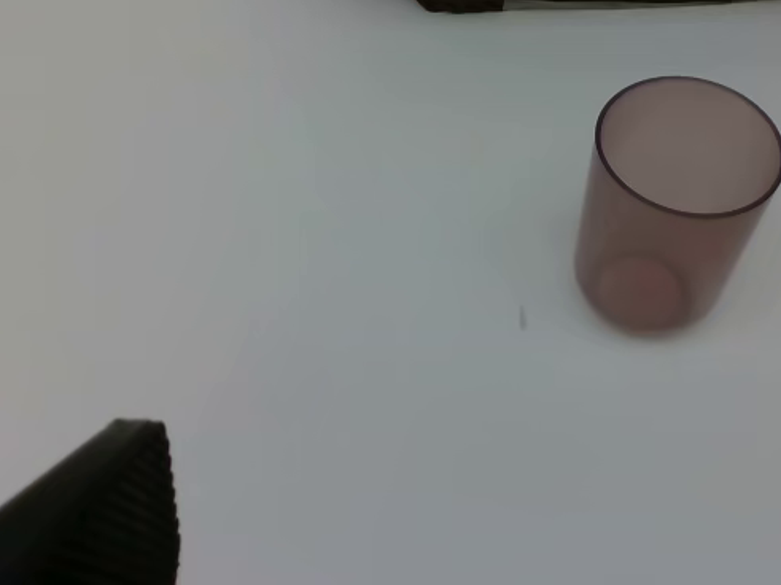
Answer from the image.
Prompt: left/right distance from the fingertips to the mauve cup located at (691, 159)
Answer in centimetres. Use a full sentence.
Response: Measured left/right from the fingertips, the mauve cup located at (691, 159) sits 9.2 centimetres to the right.

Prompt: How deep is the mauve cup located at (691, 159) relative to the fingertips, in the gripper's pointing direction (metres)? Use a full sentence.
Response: For the fingertips to be even with the mauve cup located at (691, 159), the arm must advance 0.264 metres.

